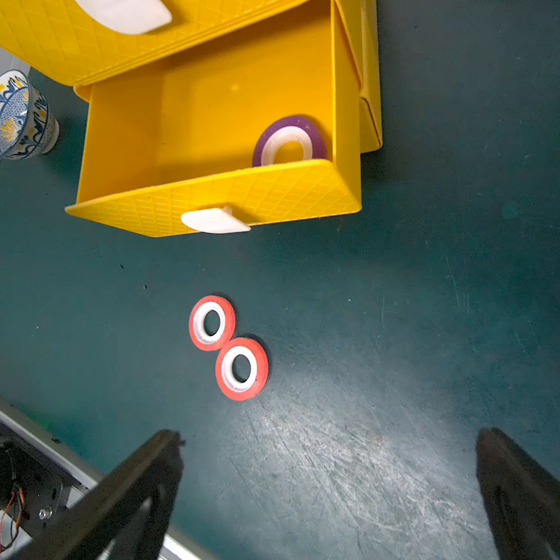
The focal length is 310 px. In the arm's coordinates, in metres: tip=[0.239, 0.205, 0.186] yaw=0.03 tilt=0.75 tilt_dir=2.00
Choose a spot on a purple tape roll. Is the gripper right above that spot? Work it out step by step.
Purple tape roll: at (294, 129)
Spot straight below the gripper: (394, 389)
Offset right in the image ~ -0.048 m
Offset up in the image ~ 0.168 m
Image right, in the arm's axes = (cos(yaw), sin(yaw)) = (cos(0.03), sin(0.03)) = (1.000, 0.030)
Image up, in the arm's axes = (-sin(yaw), cos(yaw)) = (-0.030, 1.000)
Move = offset right * image right + offset up * image up = -0.048 * (1.000, 0.030) + 0.168 * (-0.030, 1.000) = (-0.053, 0.167) m
New position = tip + move = (0.239, 0.205) + (-0.053, 0.167) = (0.186, 0.372) m
Distance to move = sqrt((-0.053)**2 + 0.167**2) = 0.175 m
Lined up (within 0.02 m)? 0.175 >= 0.02, so no
